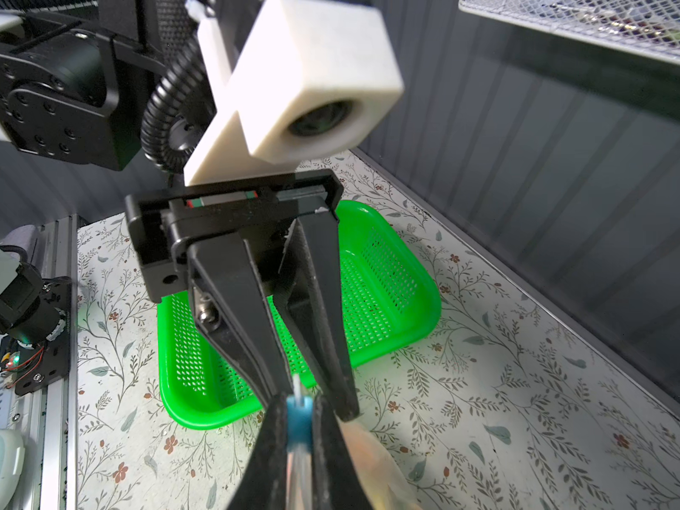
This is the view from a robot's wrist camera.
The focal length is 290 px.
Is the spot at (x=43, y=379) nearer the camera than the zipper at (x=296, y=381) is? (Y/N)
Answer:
N
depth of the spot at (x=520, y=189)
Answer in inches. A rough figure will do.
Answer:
roughly 21in
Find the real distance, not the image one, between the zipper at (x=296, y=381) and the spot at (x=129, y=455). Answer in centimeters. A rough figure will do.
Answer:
roughly 42cm
